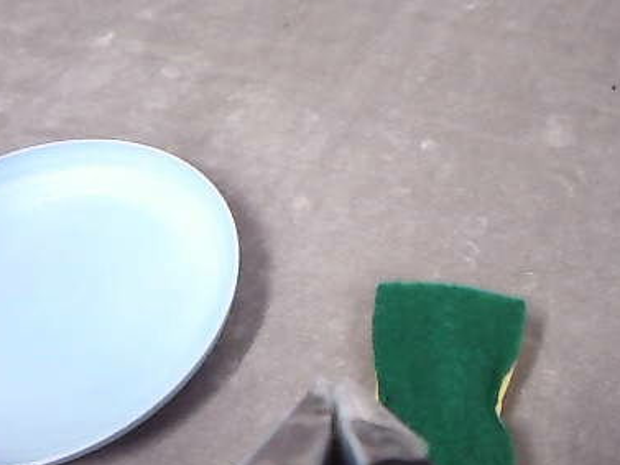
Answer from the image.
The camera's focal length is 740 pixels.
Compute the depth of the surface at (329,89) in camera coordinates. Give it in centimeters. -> Its depth is about 47.7 centimeters.
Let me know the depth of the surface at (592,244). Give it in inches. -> I'd say 14.8 inches.
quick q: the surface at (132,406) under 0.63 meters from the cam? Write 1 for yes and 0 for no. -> 1
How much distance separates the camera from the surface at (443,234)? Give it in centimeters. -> Roughly 39.1 centimeters from the viewpoint.
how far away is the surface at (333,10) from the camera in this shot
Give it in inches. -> 20.9 inches or so.
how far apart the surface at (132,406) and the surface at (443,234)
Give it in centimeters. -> Looks like 17.9 centimeters.
